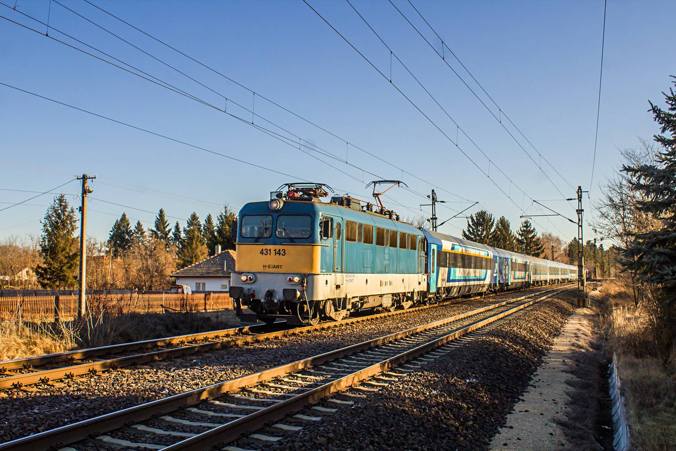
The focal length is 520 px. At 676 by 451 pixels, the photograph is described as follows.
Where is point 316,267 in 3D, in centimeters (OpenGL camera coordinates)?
(-56, -107, -1341)

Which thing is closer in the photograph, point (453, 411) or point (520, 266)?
point (453, 411)

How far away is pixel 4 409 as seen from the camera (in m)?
6.14

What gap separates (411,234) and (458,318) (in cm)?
375

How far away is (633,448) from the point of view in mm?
6180

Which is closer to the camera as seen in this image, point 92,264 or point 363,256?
point 363,256

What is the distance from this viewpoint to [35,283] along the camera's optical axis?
51.6m

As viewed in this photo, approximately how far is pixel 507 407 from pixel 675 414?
116 inches

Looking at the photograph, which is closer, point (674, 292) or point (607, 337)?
point (674, 292)

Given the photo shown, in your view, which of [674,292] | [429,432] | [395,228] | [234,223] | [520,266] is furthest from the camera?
[520,266]

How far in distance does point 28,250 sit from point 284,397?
282 ft

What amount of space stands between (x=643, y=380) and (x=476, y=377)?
3.58m

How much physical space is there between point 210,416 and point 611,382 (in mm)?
8548

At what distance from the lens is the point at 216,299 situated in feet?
94.2

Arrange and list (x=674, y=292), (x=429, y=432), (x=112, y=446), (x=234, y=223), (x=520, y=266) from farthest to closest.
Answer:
(x=520, y=266), (x=234, y=223), (x=674, y=292), (x=429, y=432), (x=112, y=446)

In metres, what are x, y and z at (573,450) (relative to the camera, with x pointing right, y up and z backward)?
(2.78, -2.66, -6.20)

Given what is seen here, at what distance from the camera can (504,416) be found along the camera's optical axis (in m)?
7.36

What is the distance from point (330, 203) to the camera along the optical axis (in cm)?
1472

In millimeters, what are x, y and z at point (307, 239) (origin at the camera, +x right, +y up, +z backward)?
(-781, -349, -13547)

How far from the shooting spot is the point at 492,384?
872 cm

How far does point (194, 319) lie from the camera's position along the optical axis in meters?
14.8

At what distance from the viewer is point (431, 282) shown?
22969 millimetres

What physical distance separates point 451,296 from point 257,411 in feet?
69.6
